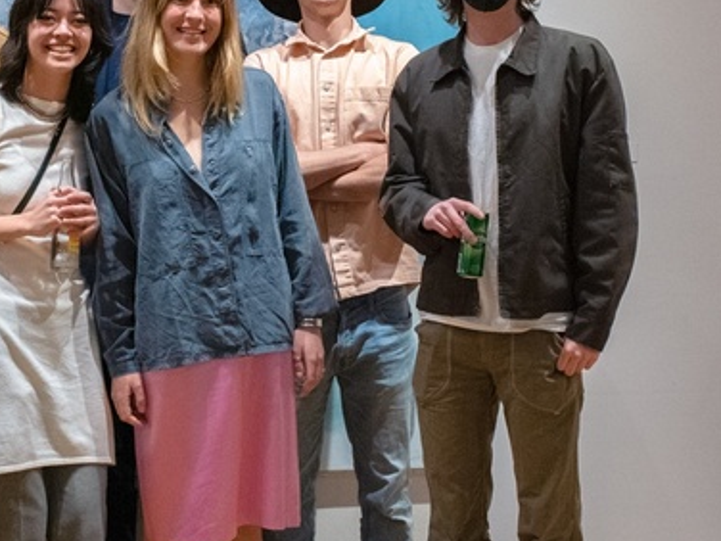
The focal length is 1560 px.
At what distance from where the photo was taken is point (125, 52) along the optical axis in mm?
3370

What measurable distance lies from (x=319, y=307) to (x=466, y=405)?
39cm

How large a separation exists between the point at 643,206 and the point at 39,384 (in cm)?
187

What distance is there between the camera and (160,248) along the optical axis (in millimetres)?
3259

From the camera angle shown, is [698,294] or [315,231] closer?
[315,231]

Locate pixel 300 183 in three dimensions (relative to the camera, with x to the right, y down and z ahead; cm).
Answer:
(-13, -19, 343)

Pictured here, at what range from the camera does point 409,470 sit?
4.04 metres

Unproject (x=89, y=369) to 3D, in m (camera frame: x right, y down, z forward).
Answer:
(-0.58, 0.21, 3.30)

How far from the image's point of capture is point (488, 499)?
3319 millimetres

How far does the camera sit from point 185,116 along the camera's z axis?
3376mm

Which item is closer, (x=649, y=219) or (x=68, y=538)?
(x=68, y=538)

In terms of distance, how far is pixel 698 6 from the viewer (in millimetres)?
4349

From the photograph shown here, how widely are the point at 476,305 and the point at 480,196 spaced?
0.24 metres

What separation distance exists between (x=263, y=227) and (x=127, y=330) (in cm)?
36

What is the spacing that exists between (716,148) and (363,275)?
1.19m

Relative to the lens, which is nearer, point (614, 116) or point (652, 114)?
point (614, 116)

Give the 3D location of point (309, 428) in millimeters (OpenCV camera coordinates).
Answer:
(-127, 391, 3884)

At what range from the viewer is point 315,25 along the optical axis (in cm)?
386

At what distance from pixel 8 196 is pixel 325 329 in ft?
2.97

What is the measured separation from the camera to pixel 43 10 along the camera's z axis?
3340mm

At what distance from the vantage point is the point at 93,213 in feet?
10.8
